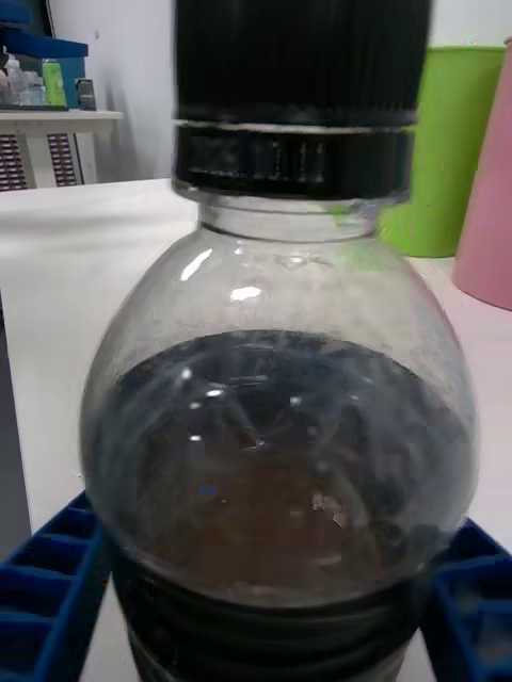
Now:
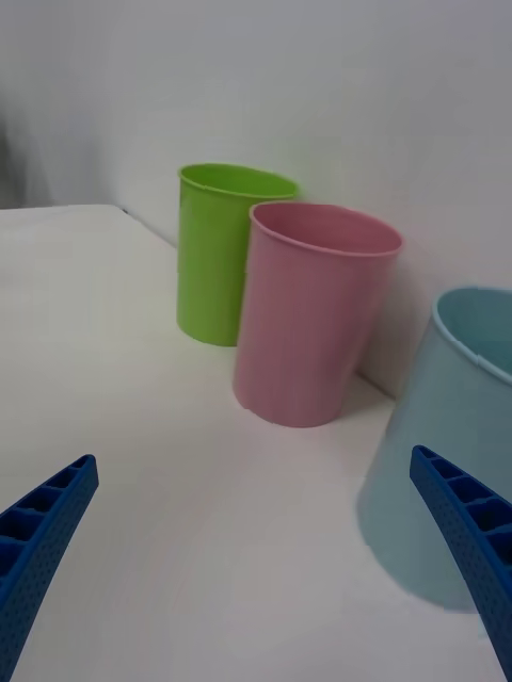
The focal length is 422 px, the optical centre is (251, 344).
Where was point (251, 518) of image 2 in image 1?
out of view
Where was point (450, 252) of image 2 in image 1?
out of view
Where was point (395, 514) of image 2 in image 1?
out of view
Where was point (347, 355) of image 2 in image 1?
out of view
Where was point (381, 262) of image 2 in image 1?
out of view
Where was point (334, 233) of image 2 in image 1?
out of view
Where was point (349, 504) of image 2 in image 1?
out of view
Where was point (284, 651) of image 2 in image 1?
out of view
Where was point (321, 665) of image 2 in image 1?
out of view
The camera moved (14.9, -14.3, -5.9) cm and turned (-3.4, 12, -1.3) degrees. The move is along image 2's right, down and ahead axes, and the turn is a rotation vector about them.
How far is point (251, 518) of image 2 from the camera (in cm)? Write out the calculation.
Same point in image 1: out of view, so can't triangulate
Depth ≈ 38.9 cm
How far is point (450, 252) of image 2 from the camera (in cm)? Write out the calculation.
Same point in image 1: out of view, so can't triangulate
Depth ≈ 46.6 cm
